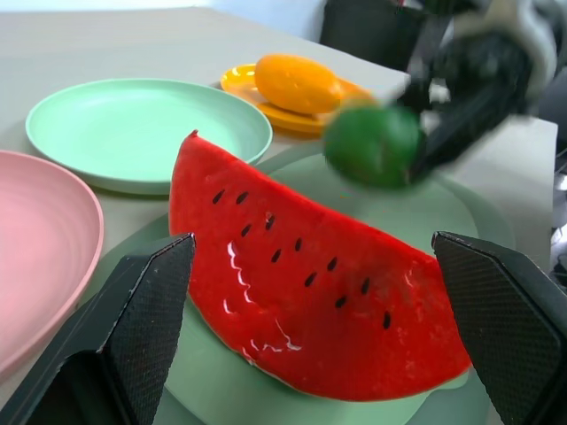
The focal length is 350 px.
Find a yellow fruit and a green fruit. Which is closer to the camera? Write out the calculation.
Yellow fruit: pixel (294, 83), depth ≈ 36.5 cm
Green fruit: pixel (373, 141), depth ≈ 17.8 cm
Comparison: 17.8 < 36.5
Answer: green fruit
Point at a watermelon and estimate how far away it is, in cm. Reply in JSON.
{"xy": [330, 305], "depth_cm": 12.9}
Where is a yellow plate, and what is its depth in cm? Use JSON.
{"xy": [236, 81], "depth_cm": 43.7}
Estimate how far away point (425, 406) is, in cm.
15.1
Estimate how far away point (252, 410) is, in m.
0.14
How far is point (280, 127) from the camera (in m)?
0.37
